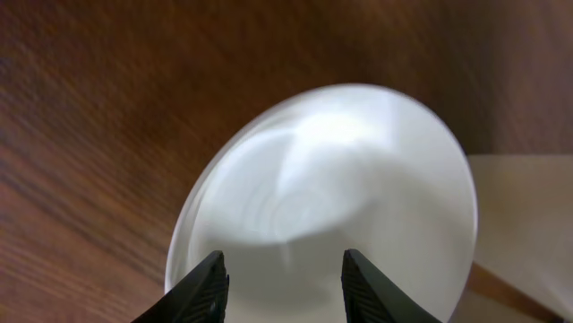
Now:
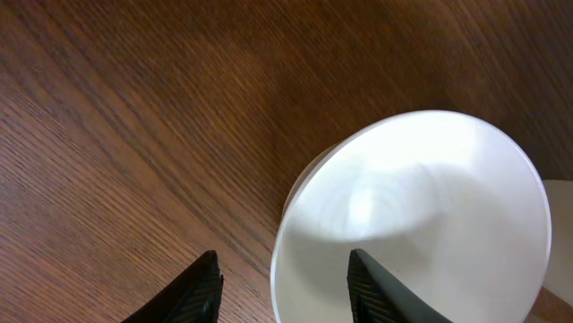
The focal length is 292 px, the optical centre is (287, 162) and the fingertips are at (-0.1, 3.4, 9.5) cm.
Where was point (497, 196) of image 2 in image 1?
[424, 174]
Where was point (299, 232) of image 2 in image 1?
[219, 240]
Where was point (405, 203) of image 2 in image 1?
[335, 193]
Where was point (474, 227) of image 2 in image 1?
[405, 211]
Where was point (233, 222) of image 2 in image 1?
[135, 238]
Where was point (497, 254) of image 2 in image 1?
[429, 237]
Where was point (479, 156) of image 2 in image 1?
[400, 133]
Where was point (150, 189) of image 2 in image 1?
[12, 213]
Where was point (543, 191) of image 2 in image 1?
[466, 166]
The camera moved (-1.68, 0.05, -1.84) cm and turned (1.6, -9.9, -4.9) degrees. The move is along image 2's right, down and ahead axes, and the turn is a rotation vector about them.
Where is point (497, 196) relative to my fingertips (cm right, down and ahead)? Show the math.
Match in image 1: (424, 174)
Lens distortion: small
Without the rotation = (424, 174) rotated by (-1.6, 9.9, 4.9) degrees = (490, 199)
Disparity in x = 490 - 497 = -7 px, too small to triangulate
Estimated depth ≈ 13.6 cm
Right of the camera = (x - centre x) × depth / focal length = (497 - 287) × 13.6 / 292 = 9.8 cm
Down from the camera = (y - centre y) × depth / focal length = (196 - 162) × 13.6 / 292 = 1.6 cm
Offset = (right, down, depth) - fingertips = (9.8, 1.6, 13.6) - (-0.1, 3.4, 9.5) = (9.9, -1.8, 4.1) cm
Between the fingers? no
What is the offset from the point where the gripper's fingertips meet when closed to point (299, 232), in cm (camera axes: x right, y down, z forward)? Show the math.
Match in image 1: (219, 240)
Lens distortion: small
Without the rotation = (219, 240) rotated by (-1.6, 9.9, 4.9) degrees = (264, 243)
Disparity in x = 264 - 299 = -35 px
Pixels from centre = 264 - 287 = -23 px
Depth = (focal length × move right - pixels from centre × move ahead) / disparity = (292 × (-1.68) - (-23) × (-1.84)) / (-35) = (-490.56 - 42.32) / (-35) = -532.88 / (-35) = 15.2 cm
Right of the camera = (x - centre x) × depth / focal length = (299 - 287) × 15.2 / 292 = 0.6 cm
Down from the camera = (y - centre y) × depth / focal length = (232 - 162) × 15.2 / 292 = 3.6 cm
Offset = (right, down, depth) - fingertips = (0.6, 3.6, 15.2) - (-0.1, 3.4, 9.5) = (0.7, 0.2, 5.7) cm
Between the fingers? no
